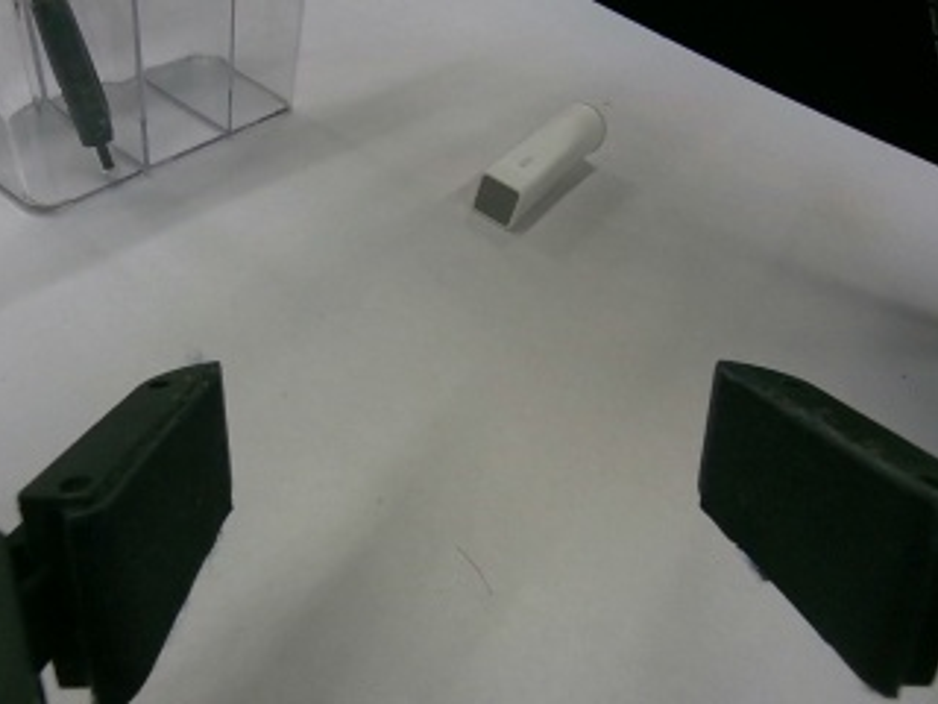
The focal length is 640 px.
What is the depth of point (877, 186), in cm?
38.5
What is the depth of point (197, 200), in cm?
23.0
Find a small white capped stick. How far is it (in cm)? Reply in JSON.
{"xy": [540, 159], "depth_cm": 26.5}
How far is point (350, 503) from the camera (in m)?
0.164
